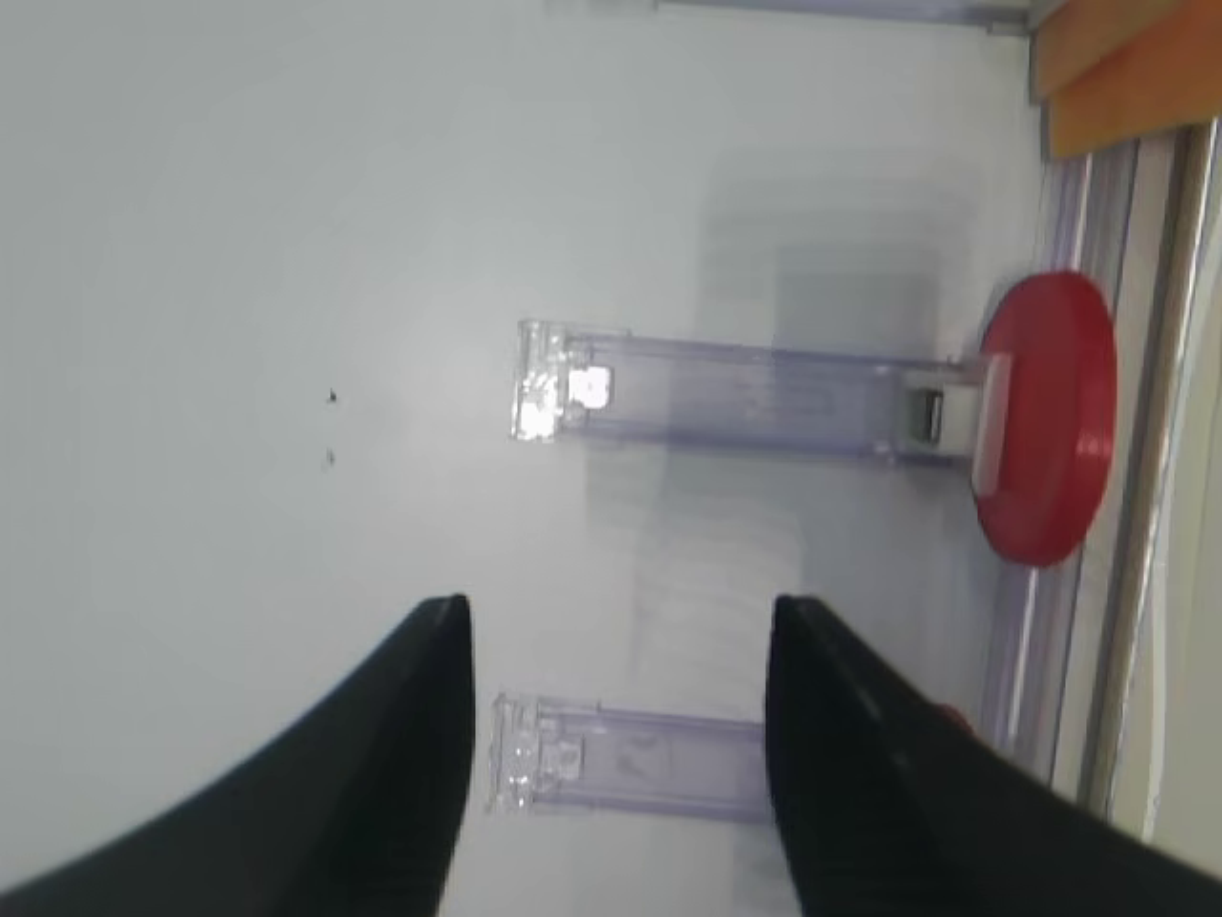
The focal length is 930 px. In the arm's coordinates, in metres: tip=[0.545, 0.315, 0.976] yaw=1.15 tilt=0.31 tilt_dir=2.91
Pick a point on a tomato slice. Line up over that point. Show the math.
Tomato slice: at (1045, 417)
Spot straight below the gripper: (646, 460)
Offset right in the picture ≈ 0.107 m
Offset up in the picture ≈ 0.018 m
Picture right, in the arm's axes = (cos(yaw), sin(yaw)) = (cos(1.15), sin(1.15)) = (0.408, 0.913)
Picture up, in the arm's axes = (-sin(yaw), cos(yaw)) = (-0.913, 0.408)
Move = offset right × picture right + offset up × picture up = 0.107 × (0.408, 0.913) + 0.018 × (-0.913, 0.408) = (0.027, 0.105) m
Target = tip + move = (0.545, 0.315) + (0.027, 0.105) = (0.572, 0.420) m
Length of the move = √(0.027² + 0.105²) = 0.108 m
Lined up before the move (within 0.02 m)? 0.108 ≥ 0.02, so no
